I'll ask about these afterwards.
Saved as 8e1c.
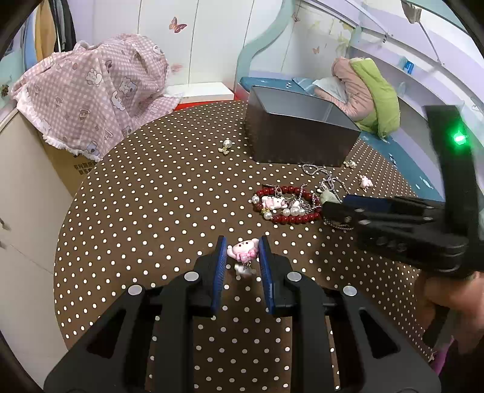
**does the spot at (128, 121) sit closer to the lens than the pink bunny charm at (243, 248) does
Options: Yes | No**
No

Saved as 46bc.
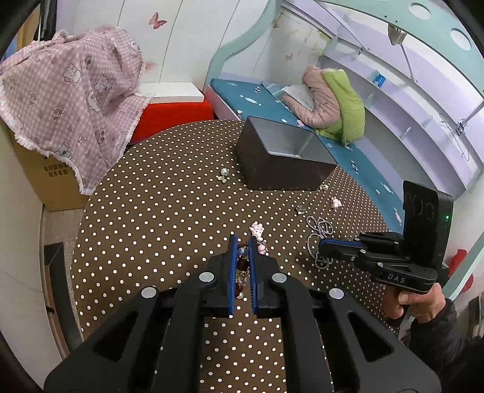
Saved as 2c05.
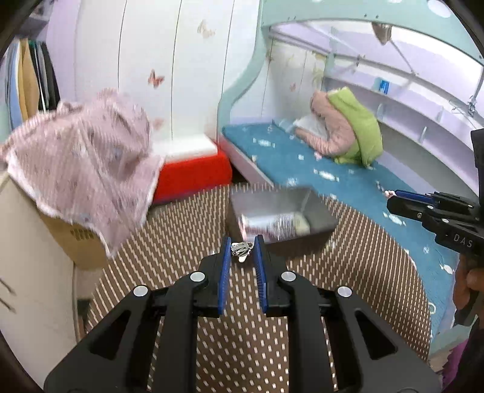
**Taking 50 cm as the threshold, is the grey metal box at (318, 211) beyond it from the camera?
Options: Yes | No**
No

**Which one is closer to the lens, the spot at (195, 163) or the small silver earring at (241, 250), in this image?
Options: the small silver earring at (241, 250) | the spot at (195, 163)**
the small silver earring at (241, 250)

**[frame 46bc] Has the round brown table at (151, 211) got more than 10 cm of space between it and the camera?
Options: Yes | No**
Yes

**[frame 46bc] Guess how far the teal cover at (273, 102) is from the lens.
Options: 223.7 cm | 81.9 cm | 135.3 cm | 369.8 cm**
135.3 cm

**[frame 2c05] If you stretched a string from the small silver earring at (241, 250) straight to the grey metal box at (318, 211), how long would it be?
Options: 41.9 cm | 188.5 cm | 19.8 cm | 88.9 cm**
19.8 cm

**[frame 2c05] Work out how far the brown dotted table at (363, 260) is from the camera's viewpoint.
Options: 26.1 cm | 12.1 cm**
26.1 cm

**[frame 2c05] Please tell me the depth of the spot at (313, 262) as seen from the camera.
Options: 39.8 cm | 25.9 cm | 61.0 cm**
25.9 cm

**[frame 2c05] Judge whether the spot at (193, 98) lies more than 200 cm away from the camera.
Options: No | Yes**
No

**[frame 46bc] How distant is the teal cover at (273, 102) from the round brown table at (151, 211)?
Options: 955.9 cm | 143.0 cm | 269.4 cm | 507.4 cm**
143.0 cm

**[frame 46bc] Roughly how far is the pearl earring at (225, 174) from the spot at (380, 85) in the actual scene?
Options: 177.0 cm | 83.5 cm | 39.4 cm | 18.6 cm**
177.0 cm

